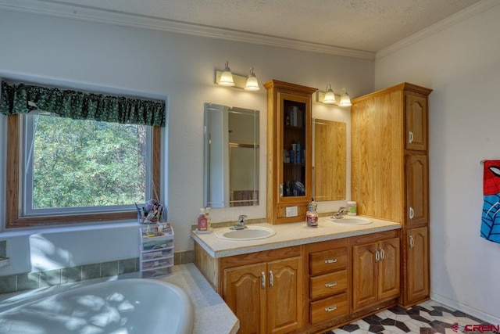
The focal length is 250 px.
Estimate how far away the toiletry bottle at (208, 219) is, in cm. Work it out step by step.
Edge pixels: (208, 206), (208, 230)
True size ≈ 19.1 cm
Size in pixels = 230 - 206 = 24 px
Depth = focal length × true size / size in pixels = 250 × 19.1 / 24 = 199.0 cm
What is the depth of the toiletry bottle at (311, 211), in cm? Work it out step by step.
Edge pixels: (312, 199), (312, 227)
True size ≈ 24.1 cm
Size in pixels = 227 - 199 = 28 px
Depth = focal length × true size / size in pixels = 250 × 24.1 / 28 = 215.2 cm
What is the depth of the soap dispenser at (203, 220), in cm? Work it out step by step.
Edge pixels: (202, 207), (202, 231)
True size ≈ 18.5 cm
Size in pixels = 231 - 207 = 24 px
Depth = focal length × true size / size in pixels = 250 × 18.5 / 24 = 192.7 cm
